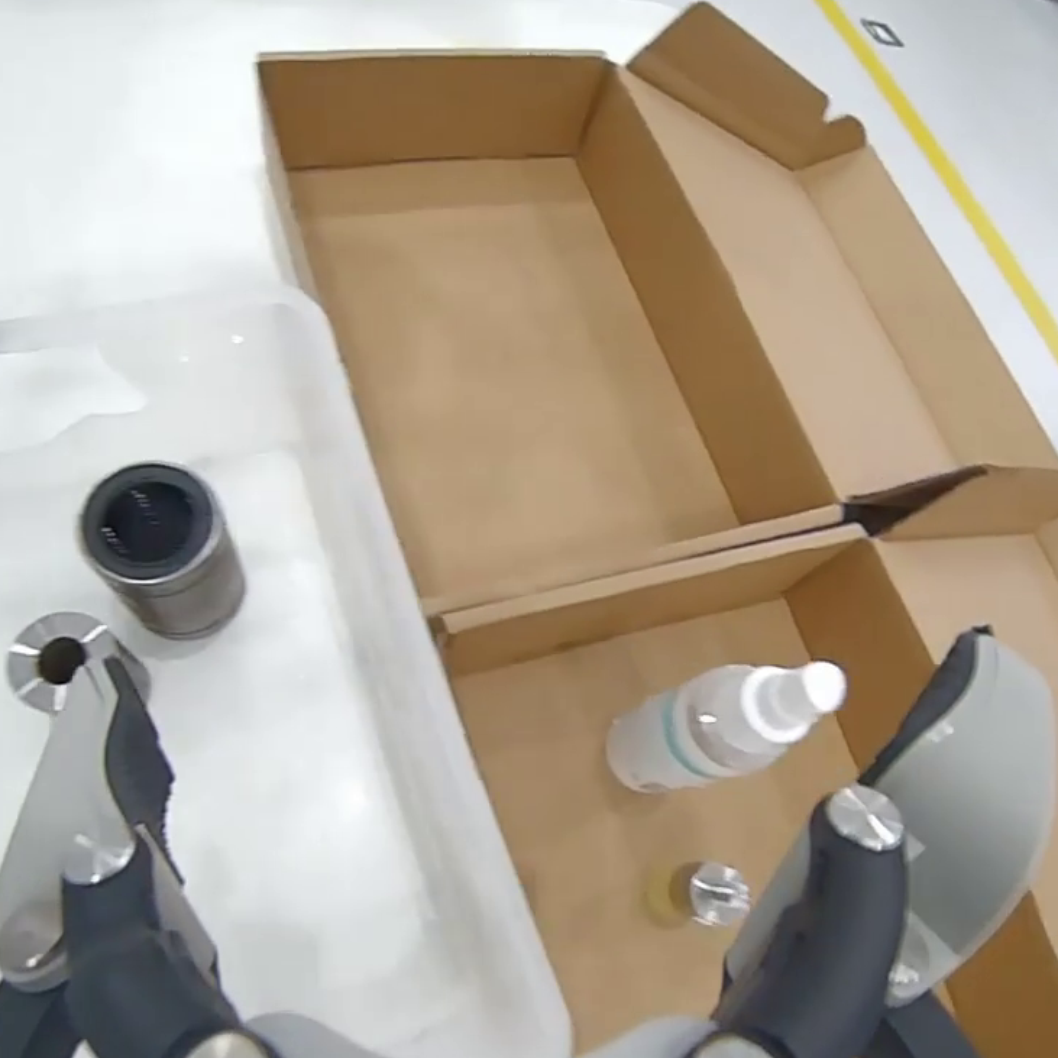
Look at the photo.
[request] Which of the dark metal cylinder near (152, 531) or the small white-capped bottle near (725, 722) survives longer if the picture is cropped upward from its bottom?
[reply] the dark metal cylinder
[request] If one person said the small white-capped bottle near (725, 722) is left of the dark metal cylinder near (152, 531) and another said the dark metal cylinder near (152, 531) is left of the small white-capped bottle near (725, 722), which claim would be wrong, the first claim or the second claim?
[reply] the first claim
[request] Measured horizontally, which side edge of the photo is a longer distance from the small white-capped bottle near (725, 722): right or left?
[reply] left
